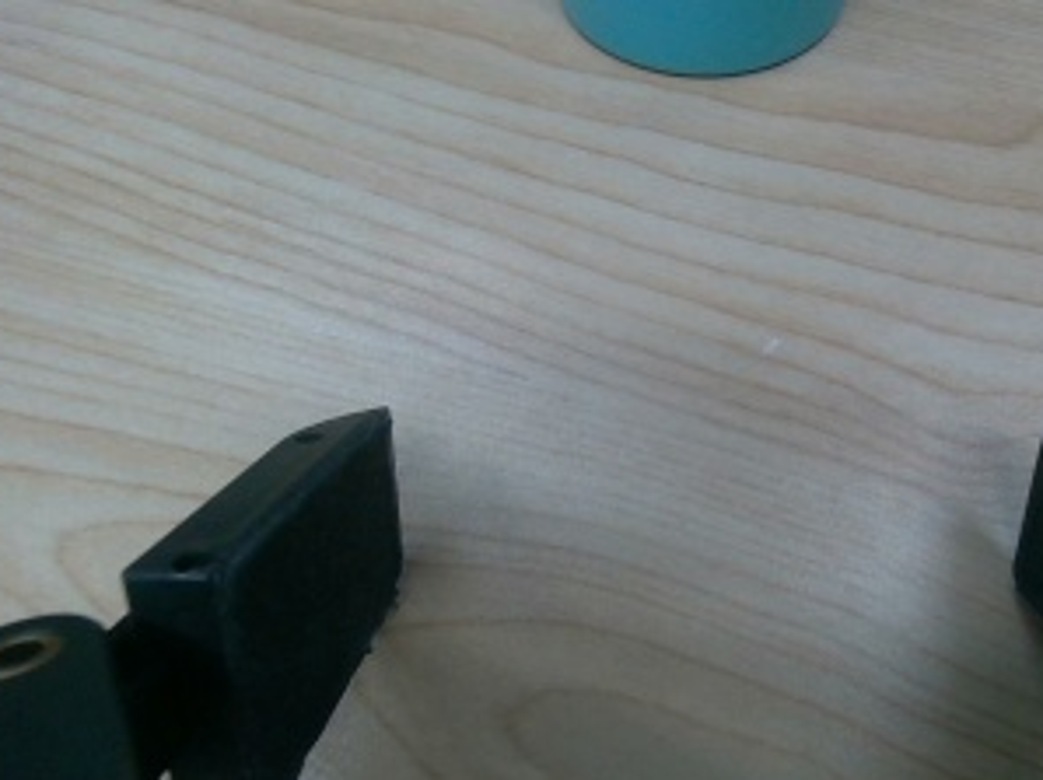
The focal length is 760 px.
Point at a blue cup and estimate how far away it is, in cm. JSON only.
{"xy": [677, 36], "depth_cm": 13.6}
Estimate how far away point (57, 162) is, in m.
0.14
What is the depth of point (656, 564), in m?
0.10
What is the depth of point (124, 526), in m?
0.10
